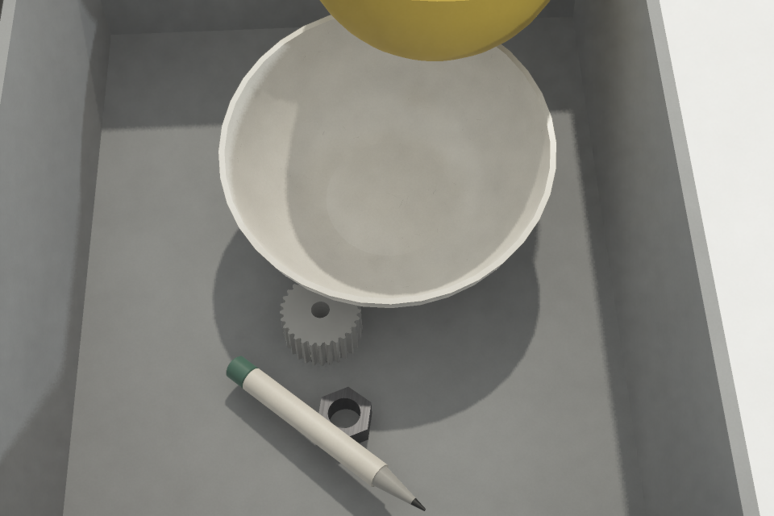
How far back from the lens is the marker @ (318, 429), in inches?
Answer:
About 24.5 inches.
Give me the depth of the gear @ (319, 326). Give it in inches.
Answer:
About 25.8 inches.
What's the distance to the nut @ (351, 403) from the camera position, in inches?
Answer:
About 25.6 inches.
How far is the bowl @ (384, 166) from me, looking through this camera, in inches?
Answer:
About 27.8 inches.
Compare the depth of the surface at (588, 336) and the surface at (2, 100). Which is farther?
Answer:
The surface at (588, 336).
